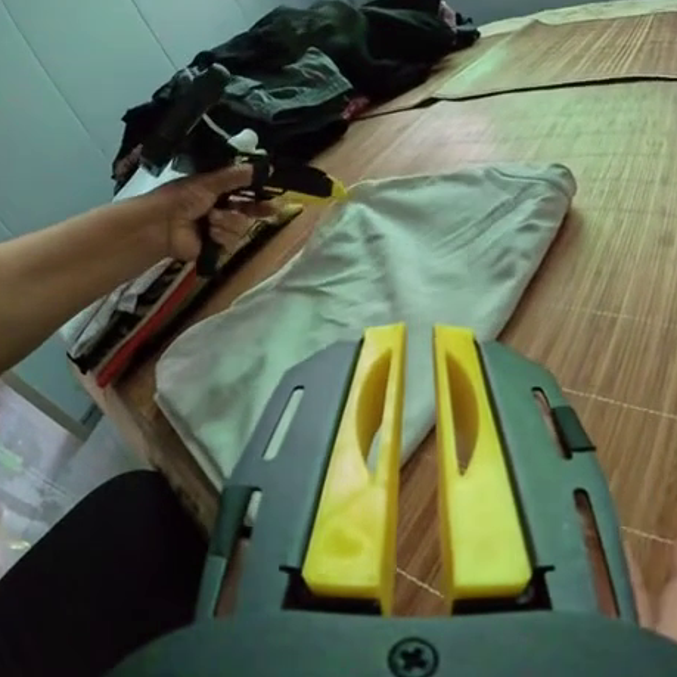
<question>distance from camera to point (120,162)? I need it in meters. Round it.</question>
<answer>1.13</answer>
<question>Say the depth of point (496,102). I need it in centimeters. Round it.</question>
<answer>63</answer>
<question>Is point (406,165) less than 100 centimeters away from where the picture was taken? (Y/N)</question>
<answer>Y</answer>
